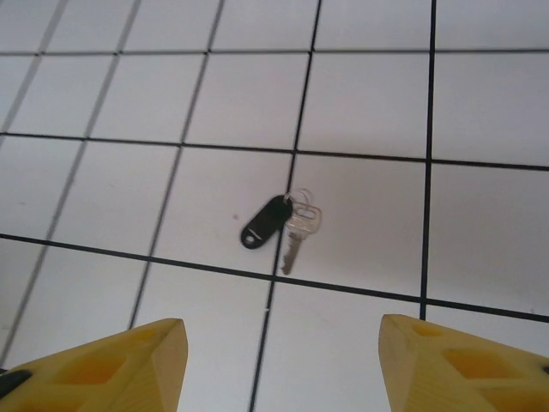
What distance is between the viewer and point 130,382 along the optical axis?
62 millimetres

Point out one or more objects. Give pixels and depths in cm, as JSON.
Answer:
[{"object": "keys", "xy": [273, 215], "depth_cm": 25.2}]

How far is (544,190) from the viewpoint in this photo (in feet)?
0.739

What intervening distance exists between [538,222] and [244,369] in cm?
21.6

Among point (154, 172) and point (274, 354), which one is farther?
point (154, 172)

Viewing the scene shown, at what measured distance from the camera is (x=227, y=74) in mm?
308

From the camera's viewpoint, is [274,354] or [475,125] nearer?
[274,354]

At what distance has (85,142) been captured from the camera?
314mm

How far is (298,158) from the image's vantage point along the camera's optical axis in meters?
0.267

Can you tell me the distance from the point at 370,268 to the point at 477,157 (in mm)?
112

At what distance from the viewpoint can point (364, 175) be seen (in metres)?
0.252

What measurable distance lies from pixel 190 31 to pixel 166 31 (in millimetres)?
27

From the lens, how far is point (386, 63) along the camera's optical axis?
0.280 m

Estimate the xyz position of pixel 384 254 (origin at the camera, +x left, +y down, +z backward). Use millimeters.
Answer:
(-76, 31, -231)

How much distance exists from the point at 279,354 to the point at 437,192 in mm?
156

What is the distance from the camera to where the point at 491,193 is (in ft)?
0.758

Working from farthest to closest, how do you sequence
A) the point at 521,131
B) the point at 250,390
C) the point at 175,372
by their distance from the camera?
the point at 521,131
the point at 250,390
the point at 175,372

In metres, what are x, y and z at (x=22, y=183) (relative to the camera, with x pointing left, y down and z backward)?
(0.234, -0.024, -0.312)
